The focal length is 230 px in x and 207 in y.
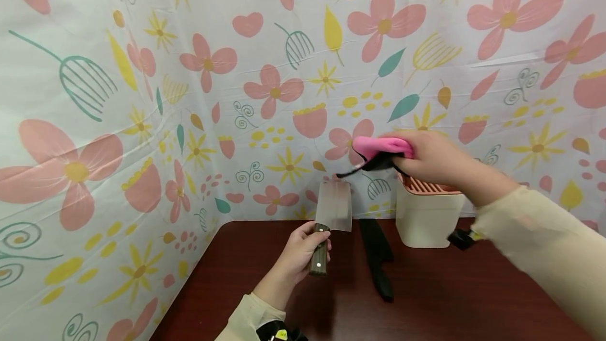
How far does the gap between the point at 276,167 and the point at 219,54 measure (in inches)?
13.89

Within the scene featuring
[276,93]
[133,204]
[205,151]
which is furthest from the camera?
[205,151]

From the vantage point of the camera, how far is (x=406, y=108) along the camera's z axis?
22.12 inches

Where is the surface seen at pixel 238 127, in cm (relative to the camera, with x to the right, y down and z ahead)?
(-17.9, -13.2, 63.0)

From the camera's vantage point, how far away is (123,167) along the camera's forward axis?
334 mm

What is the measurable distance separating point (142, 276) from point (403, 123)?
0.666 m

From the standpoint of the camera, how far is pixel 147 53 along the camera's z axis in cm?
46.4

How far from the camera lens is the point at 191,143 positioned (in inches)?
25.02

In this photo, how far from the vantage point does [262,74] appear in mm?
553

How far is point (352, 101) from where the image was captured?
0.563 m

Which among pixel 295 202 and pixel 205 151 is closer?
pixel 205 151

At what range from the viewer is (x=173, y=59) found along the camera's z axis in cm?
53.9

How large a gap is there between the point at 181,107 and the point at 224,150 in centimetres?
17.0

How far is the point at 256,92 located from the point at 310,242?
16.58 inches

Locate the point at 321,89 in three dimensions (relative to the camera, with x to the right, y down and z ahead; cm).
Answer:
(4.3, -21.3, 54.3)

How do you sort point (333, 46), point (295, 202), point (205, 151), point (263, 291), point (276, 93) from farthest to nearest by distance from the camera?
point (295, 202) > point (205, 151) > point (276, 93) > point (333, 46) > point (263, 291)

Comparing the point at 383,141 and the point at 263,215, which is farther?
the point at 263,215

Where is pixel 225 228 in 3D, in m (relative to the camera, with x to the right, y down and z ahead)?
(-0.277, 0.232, 0.809)

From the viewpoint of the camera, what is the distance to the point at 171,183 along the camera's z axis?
0.482 m

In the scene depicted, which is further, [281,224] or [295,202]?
[281,224]

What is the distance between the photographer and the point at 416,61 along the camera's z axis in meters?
0.501

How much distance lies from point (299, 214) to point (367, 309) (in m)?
0.374

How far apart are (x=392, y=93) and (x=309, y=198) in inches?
16.10
